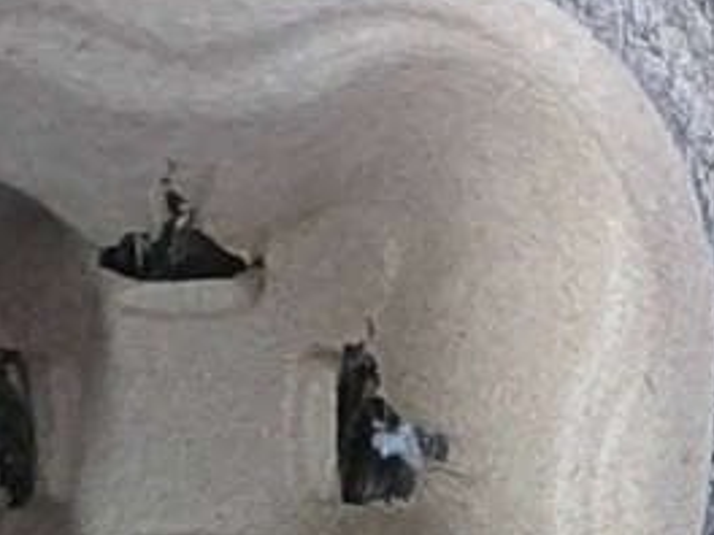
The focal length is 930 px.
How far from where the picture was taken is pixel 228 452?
0.11m

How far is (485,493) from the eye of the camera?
0.10 m

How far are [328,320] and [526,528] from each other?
0.04 metres

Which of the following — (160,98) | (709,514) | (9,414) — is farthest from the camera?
(709,514)

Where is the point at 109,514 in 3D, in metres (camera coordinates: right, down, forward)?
(-0.031, 0.031, 0.111)

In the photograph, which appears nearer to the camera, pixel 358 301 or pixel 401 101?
pixel 401 101

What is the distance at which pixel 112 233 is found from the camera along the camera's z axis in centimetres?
10.5

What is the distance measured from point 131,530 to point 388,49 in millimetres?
69

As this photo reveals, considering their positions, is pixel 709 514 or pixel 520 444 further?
pixel 709 514

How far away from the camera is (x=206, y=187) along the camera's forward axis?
96 millimetres

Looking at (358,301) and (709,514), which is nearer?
(358,301)

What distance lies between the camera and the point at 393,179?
3.81 inches

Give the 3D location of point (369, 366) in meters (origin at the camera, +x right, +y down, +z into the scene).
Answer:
(0.002, 0.012, 0.115)

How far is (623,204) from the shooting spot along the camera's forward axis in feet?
0.28

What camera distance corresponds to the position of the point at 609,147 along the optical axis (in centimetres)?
8.3

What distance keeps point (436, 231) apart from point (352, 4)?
3.1 centimetres

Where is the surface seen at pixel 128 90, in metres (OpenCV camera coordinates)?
(-0.019, -0.015, 0.077)

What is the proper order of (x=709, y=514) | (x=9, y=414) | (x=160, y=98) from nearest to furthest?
(x=160, y=98), (x=9, y=414), (x=709, y=514)

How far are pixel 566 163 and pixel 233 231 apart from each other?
1.59 inches

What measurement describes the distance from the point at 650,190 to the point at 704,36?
7.3cm

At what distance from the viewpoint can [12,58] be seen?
73 mm

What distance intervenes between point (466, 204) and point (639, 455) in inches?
1.19

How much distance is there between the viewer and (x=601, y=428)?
8.7 centimetres
